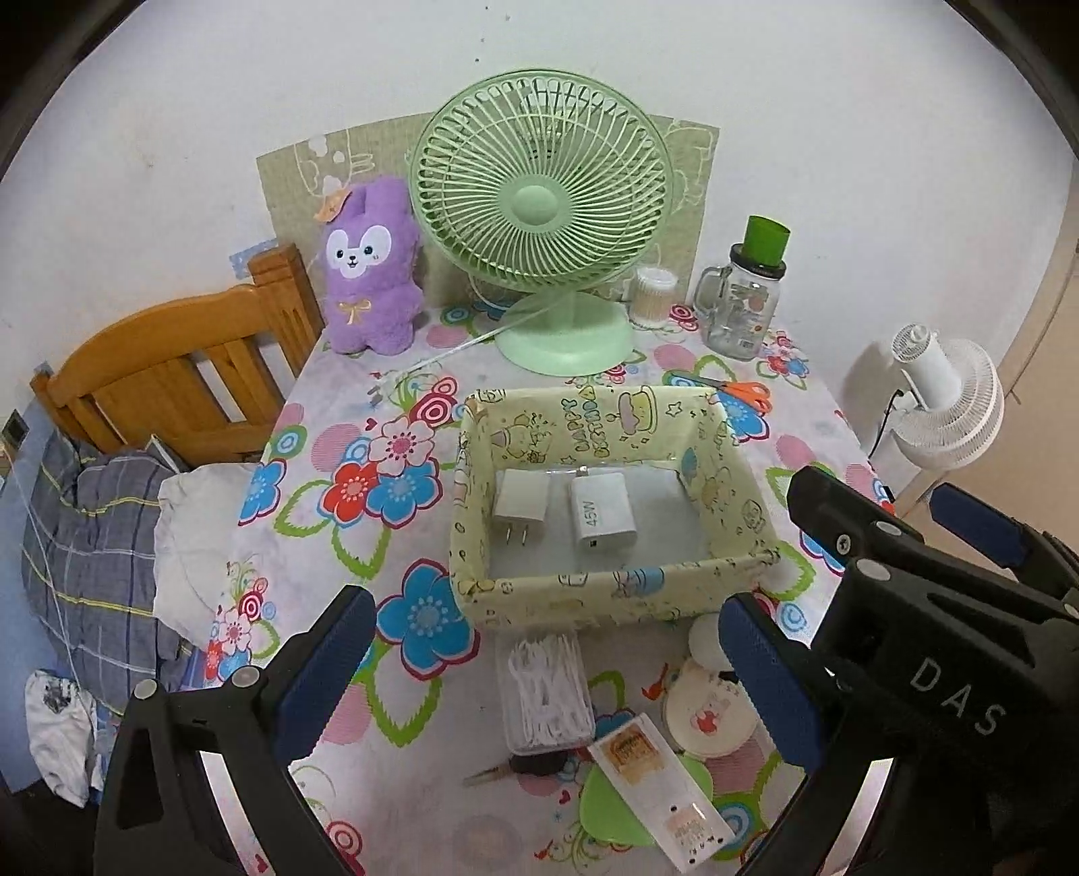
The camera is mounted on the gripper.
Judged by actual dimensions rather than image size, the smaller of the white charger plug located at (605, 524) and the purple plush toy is the white charger plug.
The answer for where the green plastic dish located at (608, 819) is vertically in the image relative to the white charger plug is down.
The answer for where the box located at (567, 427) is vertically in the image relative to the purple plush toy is down.
